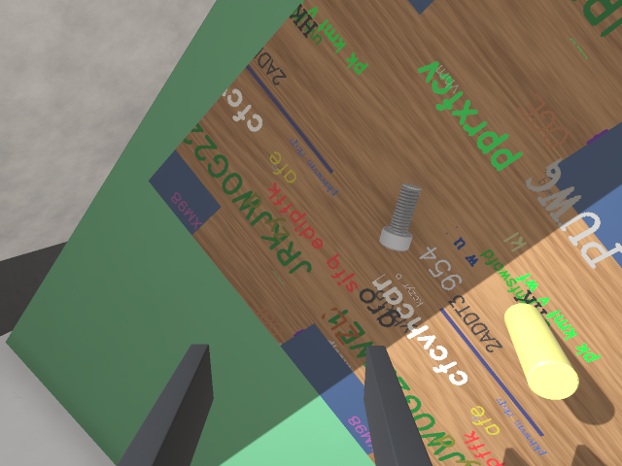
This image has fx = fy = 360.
> Which object has the greater depth, the surface at (169, 156) or the surface at (556, 97)?
Options: the surface at (556, 97) | the surface at (169, 156)
the surface at (169, 156)
> Check which of the bolt at pixel (401, 220) and the cylinder at pixel (540, 353) is farther from the camera.
Options: the cylinder | the bolt
the bolt
> For my depth test, please say which of the surface at (288, 86) and the surface at (352, 386) is the farther object.
Options: the surface at (288, 86) | the surface at (352, 386)
the surface at (352, 386)
> If you stretched a string from the cylinder at pixel (540, 353) straight to the bolt at pixel (401, 220), how long would it be?
Options: 52.5 cm | 12.7 cm | 25.8 cm
12.7 cm
> Range to the surface at (118, 99)?
Options: 77.4 cm | 52.8 cm | 36.0 cm
52.8 cm
> Out of the surface at (498, 14) and the surface at (568, 349), which is closer in?
Options: the surface at (498, 14) | the surface at (568, 349)
the surface at (498, 14)
> Distance between the surface at (352, 386) and the surface at (498, 14) please
Options: 17.4 cm | 33.7 cm | 65.2 cm
33.7 cm
